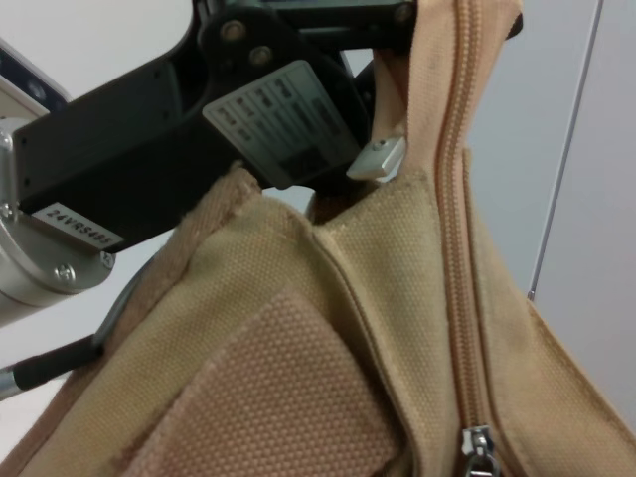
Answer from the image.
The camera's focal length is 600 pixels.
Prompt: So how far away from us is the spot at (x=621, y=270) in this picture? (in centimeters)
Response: 44.6 centimeters

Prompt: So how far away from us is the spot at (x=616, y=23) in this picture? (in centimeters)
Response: 44.5 centimeters

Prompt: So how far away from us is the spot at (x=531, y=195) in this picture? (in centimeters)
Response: 48.8 centimeters

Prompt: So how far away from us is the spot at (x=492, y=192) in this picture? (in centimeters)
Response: 50.9 centimeters

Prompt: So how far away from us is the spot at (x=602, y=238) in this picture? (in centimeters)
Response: 45.4 centimeters

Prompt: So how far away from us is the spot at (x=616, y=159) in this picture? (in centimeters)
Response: 44.7 centimeters

